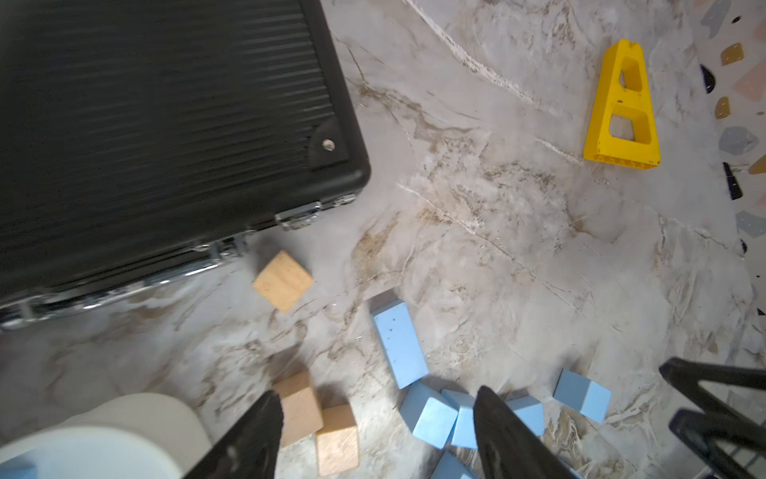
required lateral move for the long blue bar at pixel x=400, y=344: right
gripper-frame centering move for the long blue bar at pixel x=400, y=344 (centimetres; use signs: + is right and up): 2, -8
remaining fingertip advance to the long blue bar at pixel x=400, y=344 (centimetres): 10
